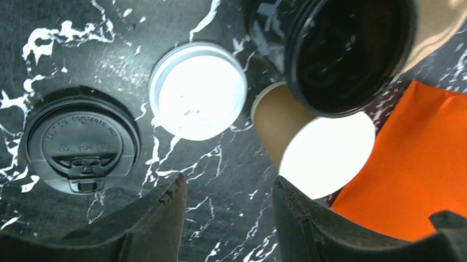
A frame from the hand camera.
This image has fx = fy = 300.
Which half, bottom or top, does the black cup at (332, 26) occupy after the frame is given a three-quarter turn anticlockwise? Bottom
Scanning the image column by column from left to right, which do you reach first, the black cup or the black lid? The black lid
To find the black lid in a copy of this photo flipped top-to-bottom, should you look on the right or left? Left
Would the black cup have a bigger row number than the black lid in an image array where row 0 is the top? No
